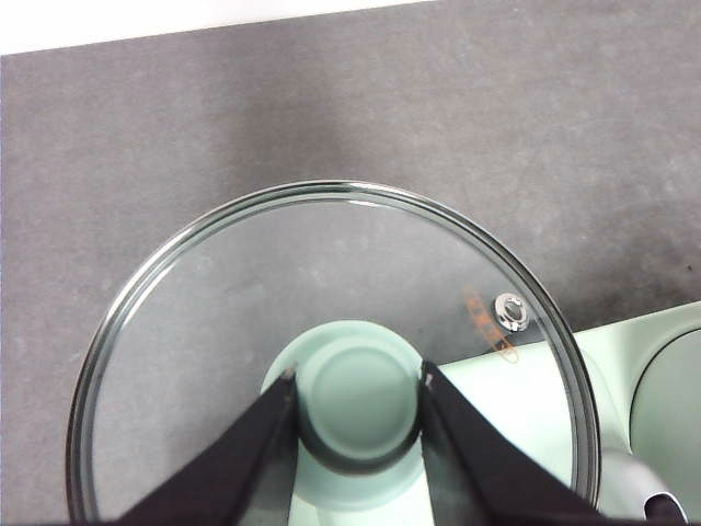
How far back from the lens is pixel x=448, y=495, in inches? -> It's 3.7 in away.
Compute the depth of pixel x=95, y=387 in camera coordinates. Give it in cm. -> It's about 14.5 cm away.
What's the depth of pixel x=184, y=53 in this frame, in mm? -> Pixel x=184, y=53 sits about 407 mm away.
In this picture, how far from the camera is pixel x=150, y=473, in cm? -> I'd estimate 31.1 cm.
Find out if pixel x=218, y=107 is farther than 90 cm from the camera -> No
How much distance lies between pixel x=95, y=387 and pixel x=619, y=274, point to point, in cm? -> ~37.1 cm
